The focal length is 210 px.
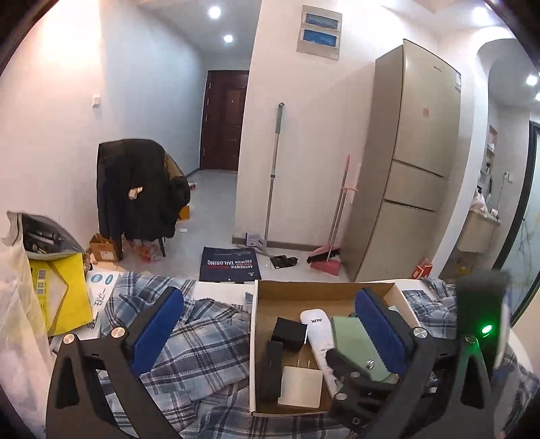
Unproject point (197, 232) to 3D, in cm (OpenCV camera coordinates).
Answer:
(-68.3, 4.5, 188.3)

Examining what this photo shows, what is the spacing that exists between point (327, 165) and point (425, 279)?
1.254m

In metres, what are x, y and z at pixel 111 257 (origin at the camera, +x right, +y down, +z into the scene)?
(-1.237, 0.233, 1.269)

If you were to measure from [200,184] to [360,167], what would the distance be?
2.550 meters

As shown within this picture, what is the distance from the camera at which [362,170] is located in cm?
143.7

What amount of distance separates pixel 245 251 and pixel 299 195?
2.065 ft

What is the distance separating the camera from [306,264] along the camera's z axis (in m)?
1.645

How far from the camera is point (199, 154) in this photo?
394.9 centimetres

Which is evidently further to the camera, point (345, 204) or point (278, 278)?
point (345, 204)

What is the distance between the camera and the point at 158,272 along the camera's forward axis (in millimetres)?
1328

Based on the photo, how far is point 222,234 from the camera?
191.1 cm

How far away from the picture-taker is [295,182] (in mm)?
1556

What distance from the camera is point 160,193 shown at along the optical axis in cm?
111.7

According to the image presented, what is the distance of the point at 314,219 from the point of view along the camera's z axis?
5.542 ft

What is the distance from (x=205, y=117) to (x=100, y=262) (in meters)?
3.451

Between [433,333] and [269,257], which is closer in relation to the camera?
[433,333]

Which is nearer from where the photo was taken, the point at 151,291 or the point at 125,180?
the point at 151,291

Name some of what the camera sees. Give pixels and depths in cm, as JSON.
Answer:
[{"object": "white plug adapter", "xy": [300, 384], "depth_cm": 17.2}, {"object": "black cube", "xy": [289, 332], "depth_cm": 22.5}, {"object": "plaid cloth", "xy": [202, 337], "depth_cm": 21.3}, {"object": "white remote", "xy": [320, 347], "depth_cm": 22.2}, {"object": "black bar", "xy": [272, 367], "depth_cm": 18.0}]
